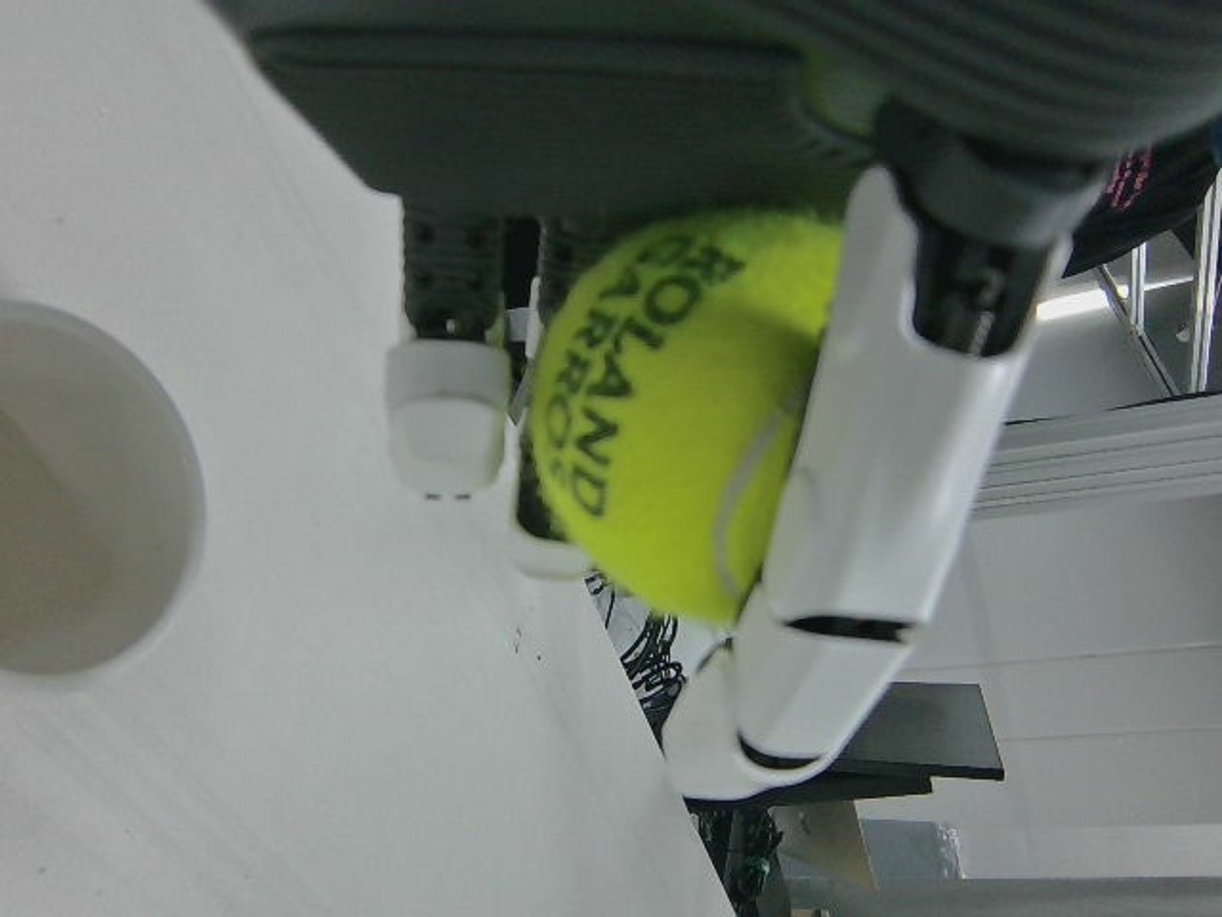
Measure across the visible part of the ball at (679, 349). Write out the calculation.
Real size ≈ 4.7 cm
Opposite edges: (621, 584), (713, 215)
Size in pixels = √((713 - 621)² + (584 - 215)²) = 380 px
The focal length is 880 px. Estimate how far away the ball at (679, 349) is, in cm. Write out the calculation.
Depth = focal length × real size / size in pixels = 880 × 4.7 / 380 = 10.9 cm
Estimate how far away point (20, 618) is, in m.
0.259
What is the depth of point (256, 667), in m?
0.392
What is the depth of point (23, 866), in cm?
28.2
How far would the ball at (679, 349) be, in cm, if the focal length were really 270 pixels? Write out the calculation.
Depth = focal length × real size / size in pixels = 270 × 4.7 / 380 = 3.3 cm
